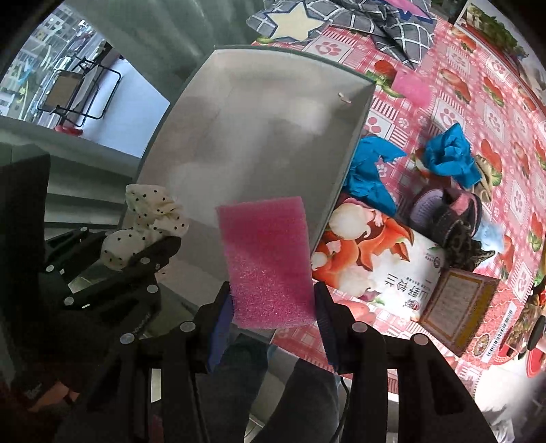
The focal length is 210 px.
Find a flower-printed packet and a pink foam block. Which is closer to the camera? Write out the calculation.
Flower-printed packet: at (368, 258), depth ≈ 18.8 cm
Pink foam block: at (266, 256), depth ≈ 10.6 cm
Depths: 10.6 < 18.8
Closer to the camera: pink foam block
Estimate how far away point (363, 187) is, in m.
0.20
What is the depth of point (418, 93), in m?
0.22
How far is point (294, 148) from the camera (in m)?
0.25
